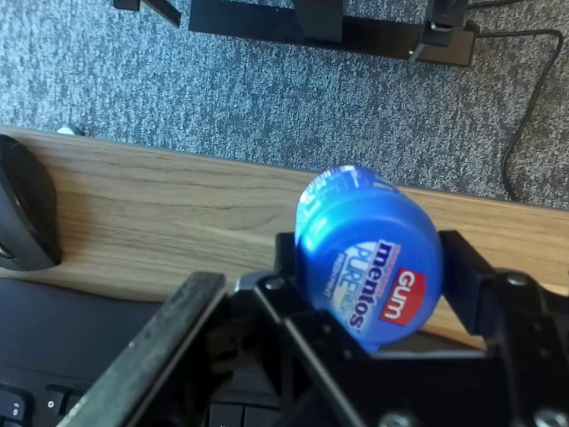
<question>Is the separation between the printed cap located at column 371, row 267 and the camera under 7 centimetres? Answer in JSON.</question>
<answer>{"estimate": false}</answer>
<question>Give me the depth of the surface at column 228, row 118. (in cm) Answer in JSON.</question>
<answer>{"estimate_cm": 105.3}</answer>
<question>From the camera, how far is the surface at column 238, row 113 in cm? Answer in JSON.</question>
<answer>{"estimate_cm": 104.8}</answer>
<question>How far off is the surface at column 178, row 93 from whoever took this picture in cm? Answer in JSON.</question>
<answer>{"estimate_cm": 106.2}</answer>
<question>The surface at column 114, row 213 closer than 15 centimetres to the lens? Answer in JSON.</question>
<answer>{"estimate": false}</answer>
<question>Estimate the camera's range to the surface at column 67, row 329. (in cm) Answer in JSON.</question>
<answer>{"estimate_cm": 32.3}</answer>
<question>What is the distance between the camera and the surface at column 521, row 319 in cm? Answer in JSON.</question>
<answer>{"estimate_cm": 9.8}</answer>
